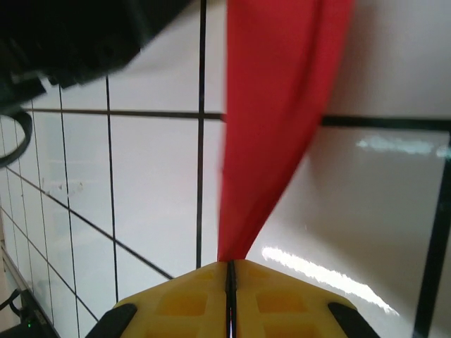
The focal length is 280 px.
Input: Along the gripper's pointing direction, how far is the fingertip plane from the red paper at (285, 44)?
Output: roughly 43mm
Input: How much left-right adjustment before the fingers are lined up with the red paper at (285, 44)?
Output: right 20mm
Input: For the gripper to line up with the red paper at (285, 44), what vertical move in the gripper's frame is needed?
Output: up 69mm
